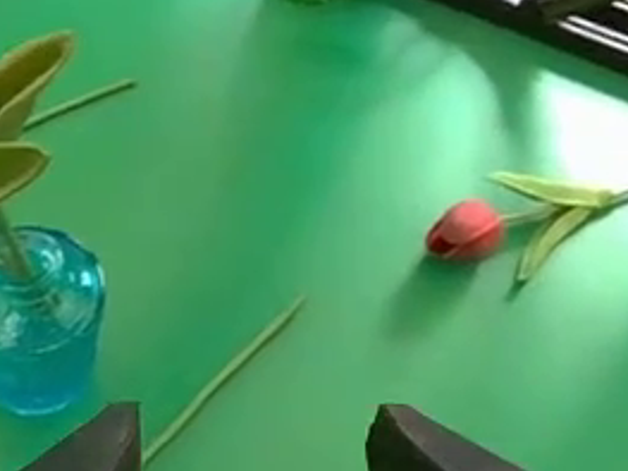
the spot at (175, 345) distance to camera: 41.1 centimeters
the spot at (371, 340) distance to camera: 44.3 centimeters
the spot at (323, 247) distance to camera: 47.8 centimeters
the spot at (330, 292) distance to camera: 45.8 centimeters
